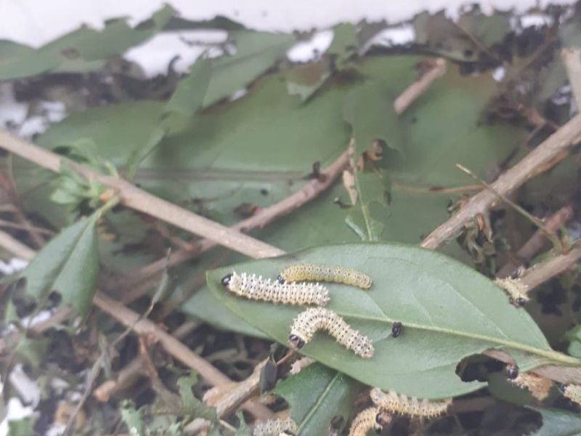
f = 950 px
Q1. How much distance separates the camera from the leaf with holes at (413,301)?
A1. ~184 mm.

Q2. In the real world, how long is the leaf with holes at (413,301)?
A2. ~72 mm.

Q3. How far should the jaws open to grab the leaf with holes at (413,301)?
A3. ~28 mm.

